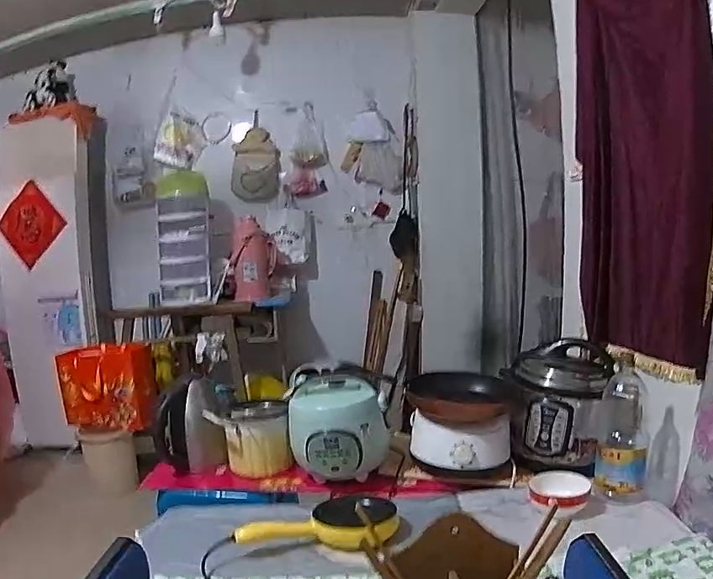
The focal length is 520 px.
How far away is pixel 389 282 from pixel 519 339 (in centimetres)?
72.7

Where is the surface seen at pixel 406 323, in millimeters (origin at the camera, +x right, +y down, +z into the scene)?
(248, 166, 2569)

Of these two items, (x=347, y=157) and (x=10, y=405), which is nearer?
(x=10, y=405)

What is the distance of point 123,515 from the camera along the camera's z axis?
1.699 meters

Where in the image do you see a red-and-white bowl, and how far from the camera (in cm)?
(560,492), 83.0 cm

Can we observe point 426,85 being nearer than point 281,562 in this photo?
No

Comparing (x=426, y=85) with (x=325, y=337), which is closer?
(x=426, y=85)

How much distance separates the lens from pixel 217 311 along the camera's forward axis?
2207 mm

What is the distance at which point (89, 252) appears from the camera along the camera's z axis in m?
2.362

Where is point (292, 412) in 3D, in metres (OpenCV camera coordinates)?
(-0.138, 0.261, 1.080)

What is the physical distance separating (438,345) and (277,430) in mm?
1535

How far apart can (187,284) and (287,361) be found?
70.7 cm

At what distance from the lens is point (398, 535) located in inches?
32.44

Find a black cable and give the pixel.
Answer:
[204, 569]

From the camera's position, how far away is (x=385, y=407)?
1080 millimetres

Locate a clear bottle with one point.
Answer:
(621, 437)

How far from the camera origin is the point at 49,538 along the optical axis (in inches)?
59.56

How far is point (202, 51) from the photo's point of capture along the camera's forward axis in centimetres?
251.8

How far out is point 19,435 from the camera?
7.555ft

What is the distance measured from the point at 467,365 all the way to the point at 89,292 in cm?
192.9

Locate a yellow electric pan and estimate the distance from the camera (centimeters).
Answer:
(330, 526), 78.6 centimeters
